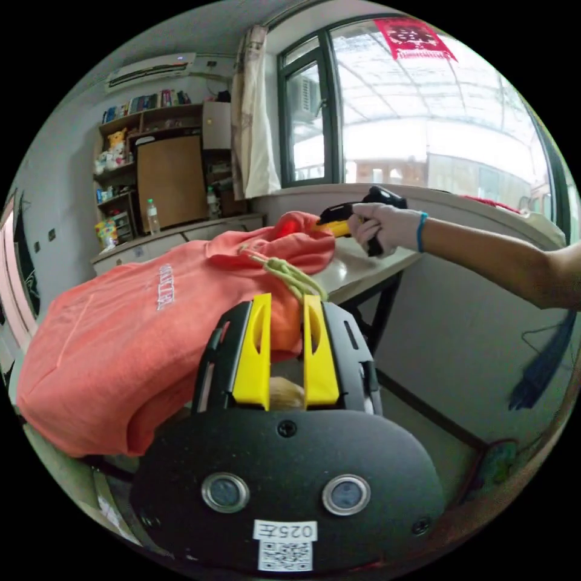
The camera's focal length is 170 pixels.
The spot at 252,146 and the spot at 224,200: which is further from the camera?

spot at 224,200

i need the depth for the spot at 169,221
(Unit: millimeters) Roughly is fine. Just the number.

999

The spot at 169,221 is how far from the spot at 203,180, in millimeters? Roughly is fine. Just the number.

429

